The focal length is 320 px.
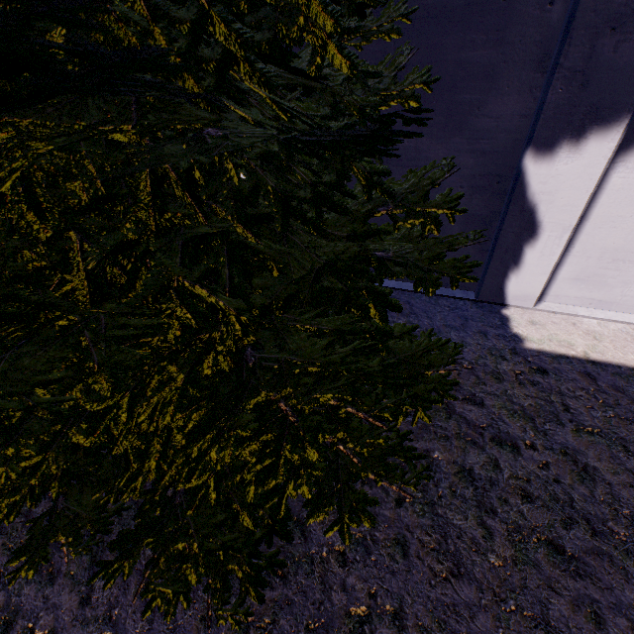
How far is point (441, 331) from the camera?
5594 mm

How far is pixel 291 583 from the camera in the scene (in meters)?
3.33

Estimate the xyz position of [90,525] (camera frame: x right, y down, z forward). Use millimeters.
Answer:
(-2568, 2365, 3596)

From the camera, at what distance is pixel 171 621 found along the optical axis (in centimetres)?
321

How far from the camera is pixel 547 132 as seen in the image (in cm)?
398

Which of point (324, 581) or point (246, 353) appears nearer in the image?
point (246, 353)

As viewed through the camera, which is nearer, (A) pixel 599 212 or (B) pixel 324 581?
(B) pixel 324 581

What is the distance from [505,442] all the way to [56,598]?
551cm

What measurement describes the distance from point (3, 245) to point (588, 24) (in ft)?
18.2

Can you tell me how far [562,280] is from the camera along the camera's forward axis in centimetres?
540

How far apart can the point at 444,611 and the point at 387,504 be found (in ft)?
3.32

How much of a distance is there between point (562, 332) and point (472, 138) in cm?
349

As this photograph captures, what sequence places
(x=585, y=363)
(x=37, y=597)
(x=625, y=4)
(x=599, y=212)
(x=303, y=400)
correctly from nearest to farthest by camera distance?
(x=303, y=400), (x=625, y=4), (x=37, y=597), (x=599, y=212), (x=585, y=363)

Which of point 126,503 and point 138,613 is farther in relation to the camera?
point 126,503

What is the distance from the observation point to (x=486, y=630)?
295cm

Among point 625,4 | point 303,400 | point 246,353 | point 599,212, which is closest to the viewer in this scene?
point 303,400

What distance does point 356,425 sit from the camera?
2021 millimetres

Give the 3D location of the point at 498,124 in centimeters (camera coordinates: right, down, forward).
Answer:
(244, -259, 425)

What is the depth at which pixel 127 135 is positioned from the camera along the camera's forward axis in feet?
4.15

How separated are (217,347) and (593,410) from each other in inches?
200

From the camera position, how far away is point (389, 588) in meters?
3.23

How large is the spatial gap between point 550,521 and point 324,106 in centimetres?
477

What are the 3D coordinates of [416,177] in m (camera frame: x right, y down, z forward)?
(1.04, -1.46, 3.33)
